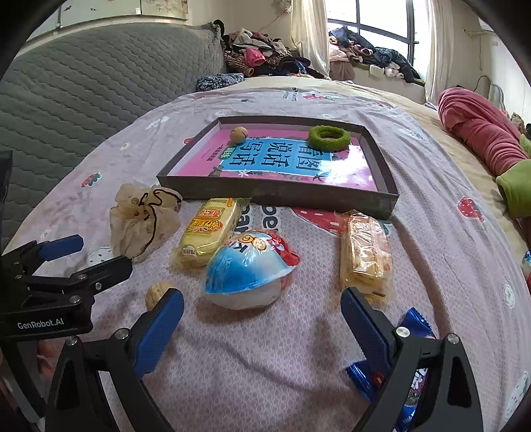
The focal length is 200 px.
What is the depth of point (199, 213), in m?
0.20
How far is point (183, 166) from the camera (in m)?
0.30
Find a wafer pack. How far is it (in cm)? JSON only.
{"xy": [364, 253], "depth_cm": 13.9}
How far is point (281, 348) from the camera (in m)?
0.12
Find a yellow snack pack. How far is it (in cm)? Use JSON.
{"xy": [209, 231], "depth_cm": 17.3}
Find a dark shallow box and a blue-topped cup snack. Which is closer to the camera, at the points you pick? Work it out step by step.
Dark shallow box: pixel (275, 194), depth ≈ 22.4 cm
Blue-topped cup snack: pixel (249, 269), depth ≈ 11.3 cm
Depths: 11.3 < 22.4
Closer: blue-topped cup snack
